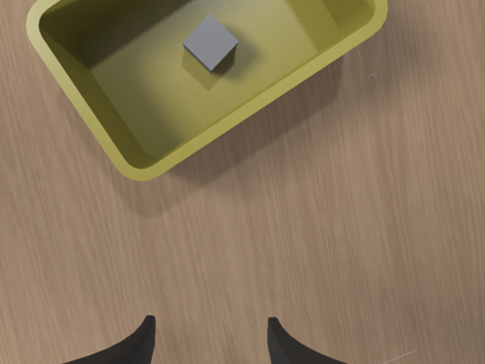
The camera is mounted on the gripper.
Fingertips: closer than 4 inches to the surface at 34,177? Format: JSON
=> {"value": false}
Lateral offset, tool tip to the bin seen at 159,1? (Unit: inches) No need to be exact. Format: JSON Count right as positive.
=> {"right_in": -1}
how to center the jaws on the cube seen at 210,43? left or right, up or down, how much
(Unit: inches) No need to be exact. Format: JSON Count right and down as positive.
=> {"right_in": 0, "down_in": -4}
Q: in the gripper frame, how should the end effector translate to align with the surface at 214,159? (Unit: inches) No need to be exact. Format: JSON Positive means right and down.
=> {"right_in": 0, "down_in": -2}
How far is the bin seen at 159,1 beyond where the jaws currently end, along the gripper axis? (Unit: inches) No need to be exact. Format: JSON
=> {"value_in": 4}
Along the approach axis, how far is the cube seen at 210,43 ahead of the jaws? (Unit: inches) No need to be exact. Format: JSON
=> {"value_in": 3}
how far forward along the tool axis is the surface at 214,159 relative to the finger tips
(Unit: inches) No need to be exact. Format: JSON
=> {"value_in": 4}
